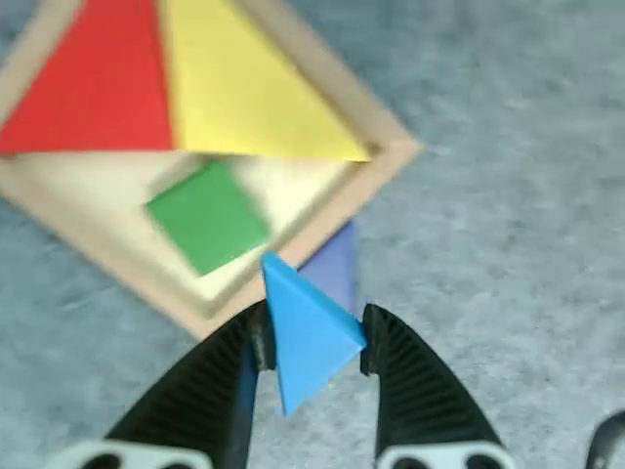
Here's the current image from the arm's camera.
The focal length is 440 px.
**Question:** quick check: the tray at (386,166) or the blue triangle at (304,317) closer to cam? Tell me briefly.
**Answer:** Pretty sure it's the blue triangle.

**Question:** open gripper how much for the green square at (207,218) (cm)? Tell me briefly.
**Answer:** My estimate is 3.5 centimetres.

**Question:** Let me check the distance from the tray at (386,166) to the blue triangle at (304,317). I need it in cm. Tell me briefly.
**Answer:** My estimate is 7.1 centimetres.

